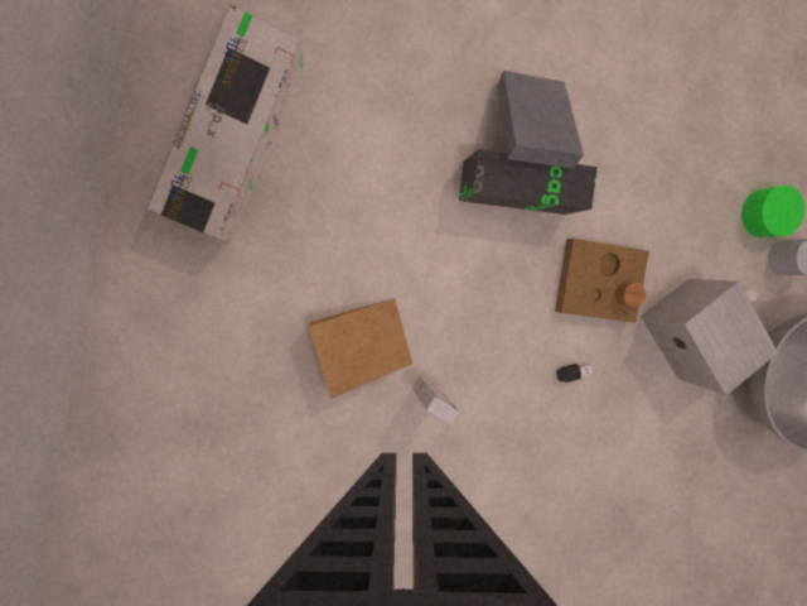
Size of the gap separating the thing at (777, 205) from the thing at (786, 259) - 1 centimetre
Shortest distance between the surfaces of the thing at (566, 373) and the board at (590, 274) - 4 centimetres
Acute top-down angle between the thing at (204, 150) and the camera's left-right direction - 67°
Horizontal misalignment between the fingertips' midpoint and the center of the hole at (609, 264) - 23 centimetres
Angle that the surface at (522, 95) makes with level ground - 32°
